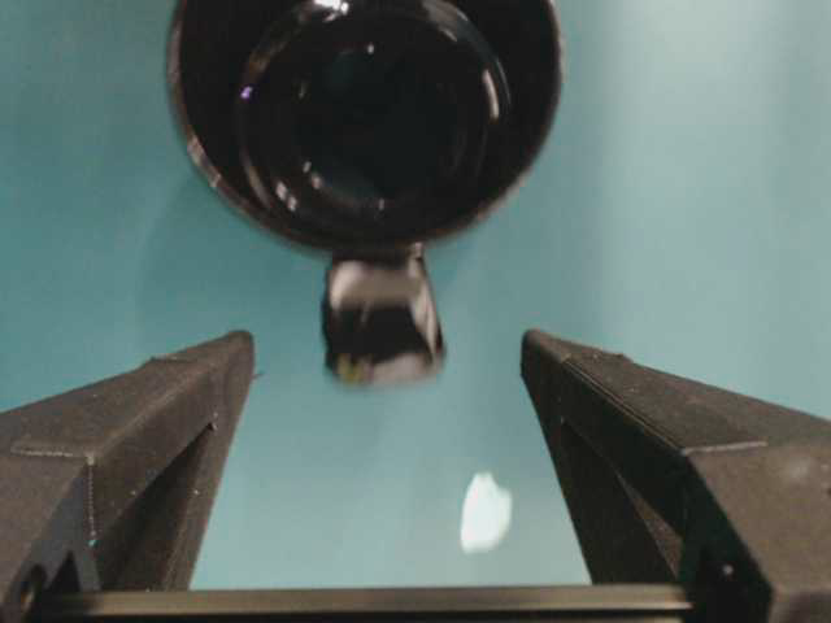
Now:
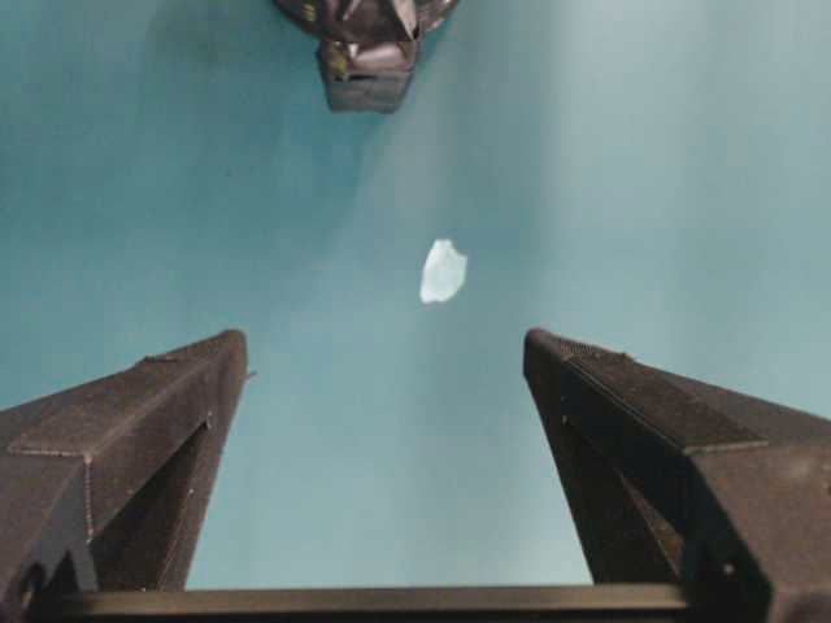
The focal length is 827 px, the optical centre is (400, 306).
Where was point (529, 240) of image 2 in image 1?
hidden
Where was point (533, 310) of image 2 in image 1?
hidden
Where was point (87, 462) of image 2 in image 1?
on the gripper
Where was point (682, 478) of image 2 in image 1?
on the gripper
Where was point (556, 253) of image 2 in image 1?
hidden
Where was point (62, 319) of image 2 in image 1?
hidden
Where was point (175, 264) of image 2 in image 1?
hidden
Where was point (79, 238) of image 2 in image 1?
hidden
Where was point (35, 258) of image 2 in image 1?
hidden
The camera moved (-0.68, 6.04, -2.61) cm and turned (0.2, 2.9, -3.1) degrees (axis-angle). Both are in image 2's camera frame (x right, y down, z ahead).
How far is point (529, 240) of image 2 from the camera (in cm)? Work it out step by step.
Match in image 1: hidden, so can't triangulate
Depth ≈ 24.5 cm
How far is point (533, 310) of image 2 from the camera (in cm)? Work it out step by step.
Match in image 1: hidden, so can't triangulate
Depth ≈ 24.4 cm
